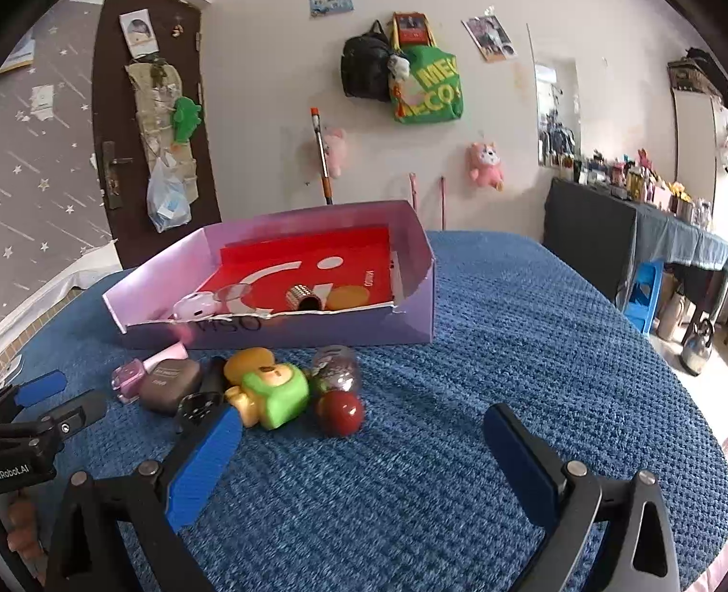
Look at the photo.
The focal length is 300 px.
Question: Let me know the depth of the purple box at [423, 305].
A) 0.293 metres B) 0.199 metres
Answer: B)

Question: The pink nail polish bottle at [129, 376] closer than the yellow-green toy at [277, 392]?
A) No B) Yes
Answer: A)

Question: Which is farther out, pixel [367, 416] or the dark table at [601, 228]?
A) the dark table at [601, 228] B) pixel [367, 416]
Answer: A)

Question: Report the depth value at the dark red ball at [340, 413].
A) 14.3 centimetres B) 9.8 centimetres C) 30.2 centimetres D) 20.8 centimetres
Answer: A)

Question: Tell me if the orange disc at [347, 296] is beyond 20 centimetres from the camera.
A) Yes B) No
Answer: A)

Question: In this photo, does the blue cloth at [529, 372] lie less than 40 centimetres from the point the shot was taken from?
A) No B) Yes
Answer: B)

